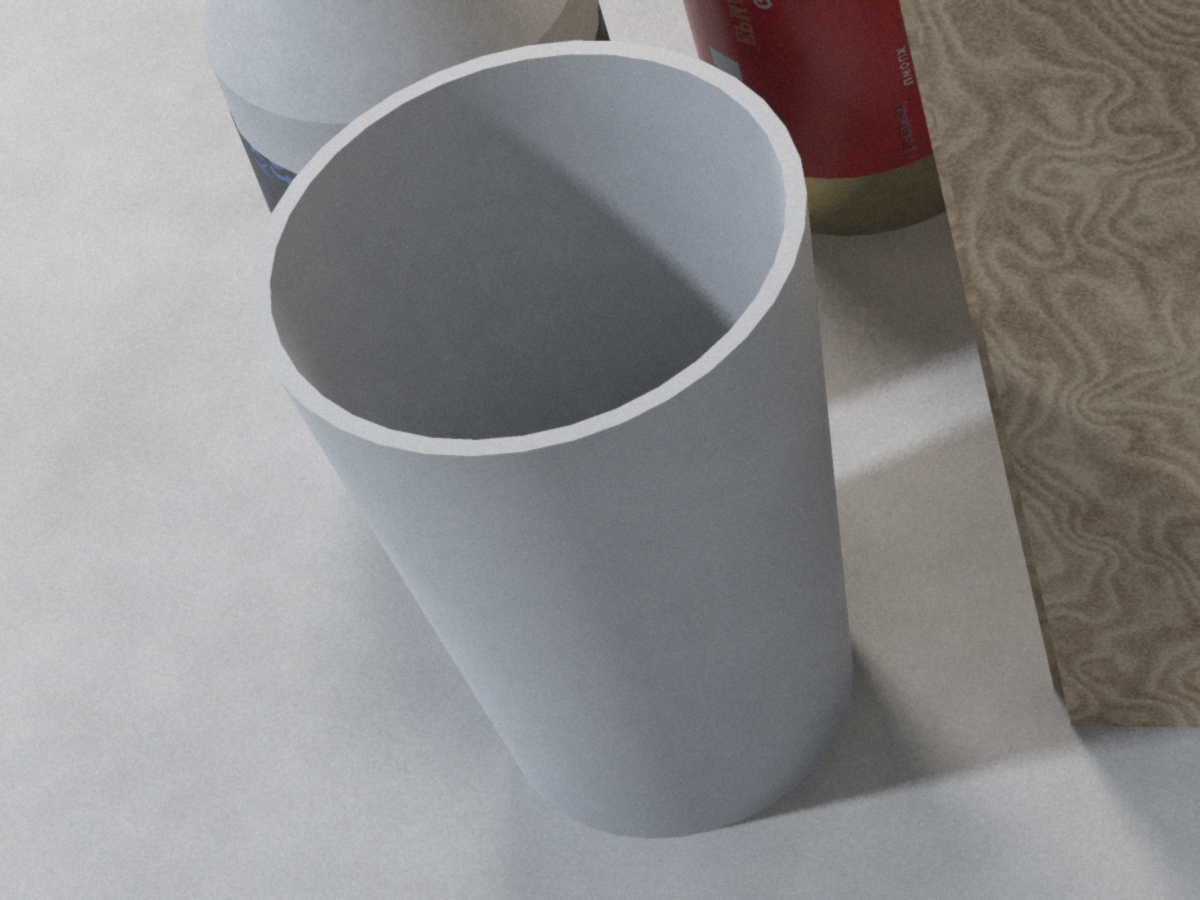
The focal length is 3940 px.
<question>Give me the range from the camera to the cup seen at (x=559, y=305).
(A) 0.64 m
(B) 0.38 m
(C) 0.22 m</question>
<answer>A</answer>
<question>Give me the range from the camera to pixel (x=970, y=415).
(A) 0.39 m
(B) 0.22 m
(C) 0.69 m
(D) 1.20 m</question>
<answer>C</answer>
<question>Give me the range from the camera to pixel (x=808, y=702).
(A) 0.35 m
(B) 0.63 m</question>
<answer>B</answer>
